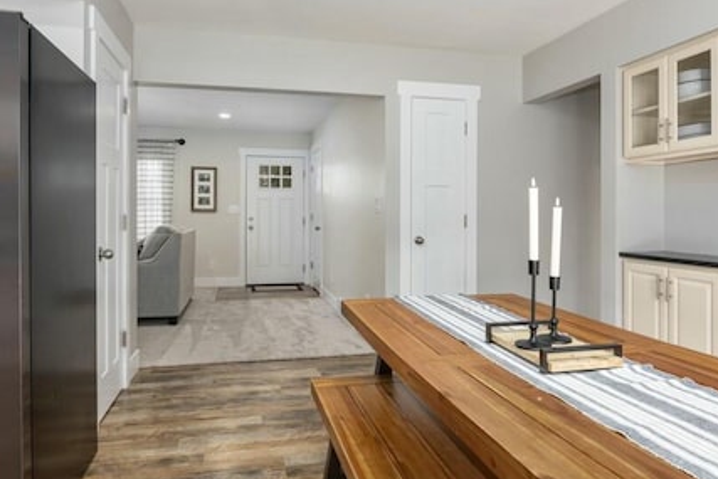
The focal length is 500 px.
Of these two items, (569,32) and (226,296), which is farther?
(226,296)

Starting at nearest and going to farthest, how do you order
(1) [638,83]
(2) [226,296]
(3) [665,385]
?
1. (3) [665,385]
2. (1) [638,83]
3. (2) [226,296]

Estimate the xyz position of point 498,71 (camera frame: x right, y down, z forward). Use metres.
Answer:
(1.11, -1.34, 3.92)

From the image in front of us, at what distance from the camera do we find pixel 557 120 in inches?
159

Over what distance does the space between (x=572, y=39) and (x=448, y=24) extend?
90cm

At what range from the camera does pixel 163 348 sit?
3898 millimetres

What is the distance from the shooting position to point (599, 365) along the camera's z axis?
117cm

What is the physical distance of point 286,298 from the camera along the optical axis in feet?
20.6

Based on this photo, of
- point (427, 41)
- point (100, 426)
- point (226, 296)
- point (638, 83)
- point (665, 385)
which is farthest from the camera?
point (226, 296)

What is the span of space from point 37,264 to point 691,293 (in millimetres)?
2922

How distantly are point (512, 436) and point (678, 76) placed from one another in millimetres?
2665

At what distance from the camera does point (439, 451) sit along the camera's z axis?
145 cm

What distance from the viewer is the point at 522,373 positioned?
3.76ft

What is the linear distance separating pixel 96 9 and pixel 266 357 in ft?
8.17

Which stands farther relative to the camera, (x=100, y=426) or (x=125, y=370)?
(x=125, y=370)

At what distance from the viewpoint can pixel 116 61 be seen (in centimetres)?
275

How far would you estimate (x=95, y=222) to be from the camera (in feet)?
7.24

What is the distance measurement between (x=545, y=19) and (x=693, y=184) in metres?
1.36

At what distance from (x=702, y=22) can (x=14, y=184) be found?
3068 mm

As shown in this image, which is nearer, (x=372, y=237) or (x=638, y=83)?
(x=638, y=83)

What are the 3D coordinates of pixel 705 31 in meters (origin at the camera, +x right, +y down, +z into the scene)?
(1.73, -1.05, 2.48)

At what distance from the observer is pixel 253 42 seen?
3.38 meters

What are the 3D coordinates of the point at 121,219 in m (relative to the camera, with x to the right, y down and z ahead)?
(-1.41, -0.12, 2.92)
